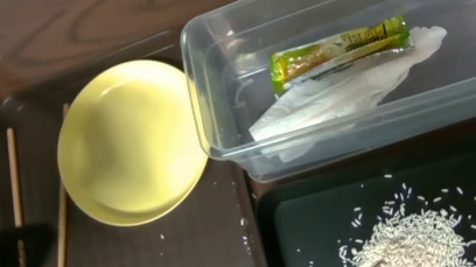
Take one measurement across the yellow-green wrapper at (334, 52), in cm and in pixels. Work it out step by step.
Actual size ≈ 13.1 cm
Edge pixels: (272, 75), (406, 26)
Apparent size = √((406 - 272)² + (75 - 26)²) = 143 px
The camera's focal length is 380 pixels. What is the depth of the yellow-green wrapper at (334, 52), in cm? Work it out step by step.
Distance from the camera = focal length · actual size / apparent size = 380 · 13.1 / 143 = 34.8 cm
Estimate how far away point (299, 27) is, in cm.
39.1
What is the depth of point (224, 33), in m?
0.353
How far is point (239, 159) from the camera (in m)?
0.299
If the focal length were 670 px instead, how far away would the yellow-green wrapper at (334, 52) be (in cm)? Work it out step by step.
Distance from the camera = focal length · actual size / apparent size = 670 · 13.1 / 143 = 61.4 cm
